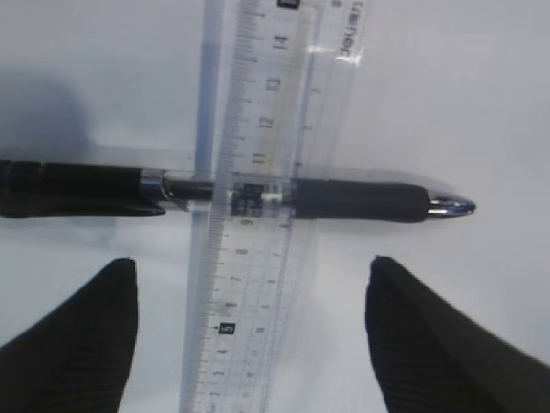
lateral correction for the pen = 6.2 cm left.
the ruler fingertip range = 6.3 cm.
forward gap from fingertips along the gripper's pointing direction to the pen = 1.1 cm.
